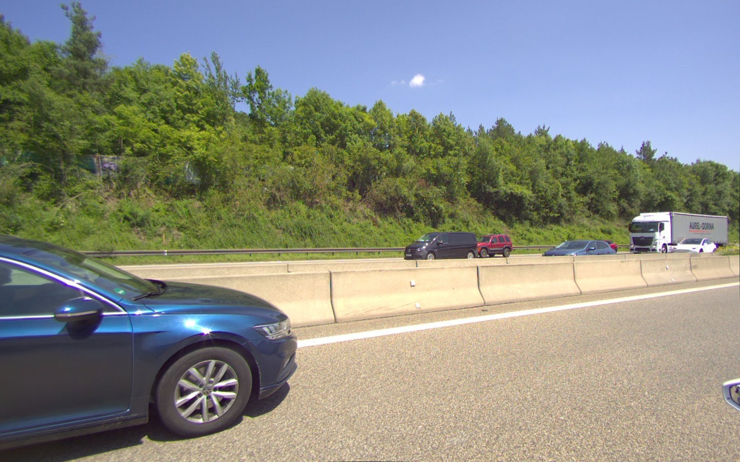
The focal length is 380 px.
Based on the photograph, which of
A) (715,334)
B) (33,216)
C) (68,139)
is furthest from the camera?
(68,139)

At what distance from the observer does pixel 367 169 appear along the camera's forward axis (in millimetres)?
42826

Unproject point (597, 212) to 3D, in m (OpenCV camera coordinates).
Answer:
(37.17, -3.38, 62.89)

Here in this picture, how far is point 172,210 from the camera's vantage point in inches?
1160

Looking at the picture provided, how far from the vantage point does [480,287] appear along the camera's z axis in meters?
8.29

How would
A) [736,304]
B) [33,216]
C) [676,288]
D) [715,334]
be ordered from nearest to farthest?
[715,334] < [736,304] < [676,288] < [33,216]

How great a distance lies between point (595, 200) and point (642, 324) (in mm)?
64876

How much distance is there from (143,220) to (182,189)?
497 centimetres

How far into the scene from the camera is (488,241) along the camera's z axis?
30368 mm

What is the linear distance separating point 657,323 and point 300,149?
34744mm

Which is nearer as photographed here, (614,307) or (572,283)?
(614,307)

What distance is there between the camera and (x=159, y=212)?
96.0 feet

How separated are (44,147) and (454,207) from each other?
3737cm

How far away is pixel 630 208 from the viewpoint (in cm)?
6378

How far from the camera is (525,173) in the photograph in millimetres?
51496

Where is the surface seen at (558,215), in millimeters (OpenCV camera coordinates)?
(27286, -2684, 55875)

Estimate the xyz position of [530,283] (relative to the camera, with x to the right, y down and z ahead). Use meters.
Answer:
(3.77, 1.14, 9.09)

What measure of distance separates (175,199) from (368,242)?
51.7 ft

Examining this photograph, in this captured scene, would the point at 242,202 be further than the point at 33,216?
Yes

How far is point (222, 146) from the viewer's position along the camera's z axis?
3094 centimetres

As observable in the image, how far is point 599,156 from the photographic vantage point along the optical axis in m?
66.8

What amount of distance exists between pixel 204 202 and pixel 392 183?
18.4 m
